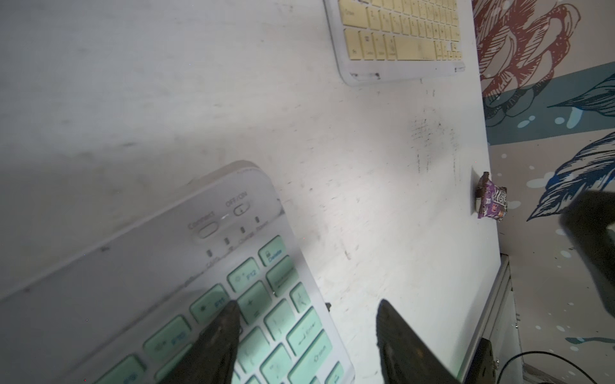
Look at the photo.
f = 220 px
deeper object, point <270, 227> vs point <493, 229>	Point <493, 229>.
point <488, 208> z-depth	312 millimetres.
distance between point <488, 208> and point <526, 274>	266 millimetres.
viewer distance to point <526, 274>	441 millimetres.
estimated depth of point <96, 209>	71 millimetres.
point <327, 333> distance from viewpoint	119 millimetres.
Euclidean point <96, 209>–point <393, 150>	188 millimetres.
dist point <270, 227> to point <327, 333>	67 millimetres.
